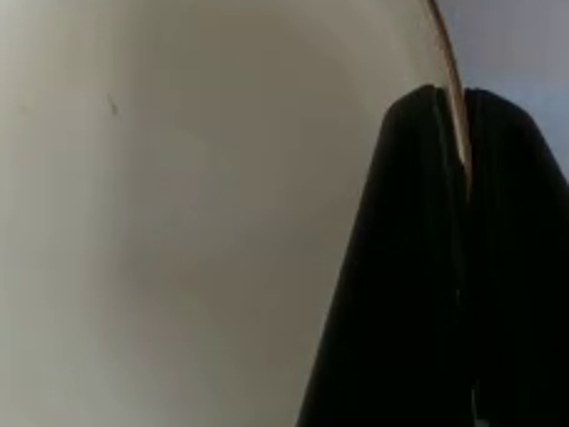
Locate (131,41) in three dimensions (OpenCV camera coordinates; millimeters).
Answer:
(-29, -34, 164)

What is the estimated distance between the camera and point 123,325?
0.169 meters

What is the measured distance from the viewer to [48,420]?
173mm

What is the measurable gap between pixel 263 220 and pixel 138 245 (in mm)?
26

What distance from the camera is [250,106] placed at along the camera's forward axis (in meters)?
0.158

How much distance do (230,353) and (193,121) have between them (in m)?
0.046

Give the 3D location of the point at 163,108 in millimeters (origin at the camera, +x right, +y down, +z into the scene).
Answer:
(-23, -21, 163)

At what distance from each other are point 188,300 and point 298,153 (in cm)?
3.6

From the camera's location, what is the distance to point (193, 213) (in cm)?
16.4

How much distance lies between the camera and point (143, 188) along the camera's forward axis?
0.166 meters

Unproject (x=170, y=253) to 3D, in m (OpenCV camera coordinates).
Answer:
(-0.021, 0.008, 0.166)

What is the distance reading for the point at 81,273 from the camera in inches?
6.71

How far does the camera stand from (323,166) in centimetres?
15.5

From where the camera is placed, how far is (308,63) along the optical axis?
15.3 centimetres

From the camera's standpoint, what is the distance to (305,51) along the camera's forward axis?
0.153m

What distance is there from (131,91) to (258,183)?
3.2 cm

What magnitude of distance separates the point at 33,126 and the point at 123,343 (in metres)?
0.047
